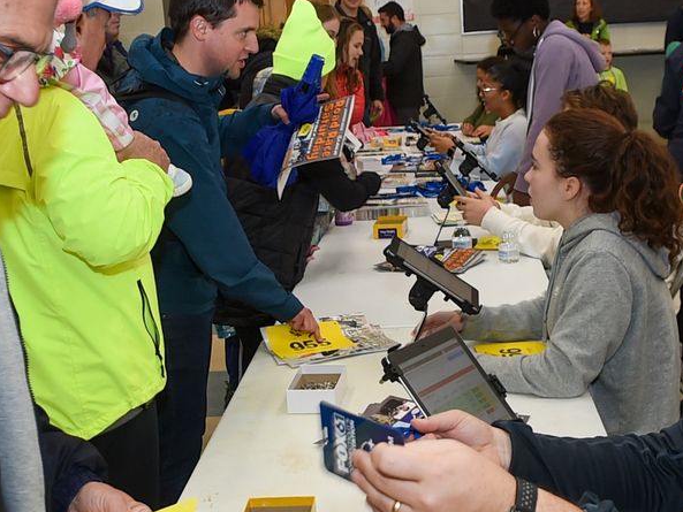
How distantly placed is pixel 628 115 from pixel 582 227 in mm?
1063

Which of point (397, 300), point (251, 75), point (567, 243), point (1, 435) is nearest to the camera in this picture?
point (1, 435)

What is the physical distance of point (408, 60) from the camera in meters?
8.87

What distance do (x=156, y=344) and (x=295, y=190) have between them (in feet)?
4.08

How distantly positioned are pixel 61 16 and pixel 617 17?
29.4 ft

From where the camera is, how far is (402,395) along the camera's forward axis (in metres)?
2.36

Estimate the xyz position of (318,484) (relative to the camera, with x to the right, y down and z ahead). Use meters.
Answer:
(-0.04, 0.44, 1.92)

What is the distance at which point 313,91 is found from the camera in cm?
354

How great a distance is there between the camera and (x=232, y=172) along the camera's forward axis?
3420 mm

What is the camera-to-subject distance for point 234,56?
8.97 ft

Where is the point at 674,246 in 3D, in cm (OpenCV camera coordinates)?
(82, -2, 246)

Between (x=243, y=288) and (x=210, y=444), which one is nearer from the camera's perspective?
(x=210, y=444)

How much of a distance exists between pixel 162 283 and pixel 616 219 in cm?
122

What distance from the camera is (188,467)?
2904 mm

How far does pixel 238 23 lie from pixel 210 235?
571 millimetres

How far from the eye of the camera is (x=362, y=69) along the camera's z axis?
25.5 ft

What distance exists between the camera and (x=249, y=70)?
541 cm

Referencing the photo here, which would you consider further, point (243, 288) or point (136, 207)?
point (243, 288)

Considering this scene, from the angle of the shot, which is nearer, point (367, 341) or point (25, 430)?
point (25, 430)

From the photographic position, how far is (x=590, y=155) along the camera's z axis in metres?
2.49

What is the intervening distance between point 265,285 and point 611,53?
279 inches

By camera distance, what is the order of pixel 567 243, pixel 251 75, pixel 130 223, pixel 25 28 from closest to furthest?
pixel 25 28
pixel 130 223
pixel 567 243
pixel 251 75

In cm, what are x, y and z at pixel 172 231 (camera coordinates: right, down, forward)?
(-46, -7, 274)
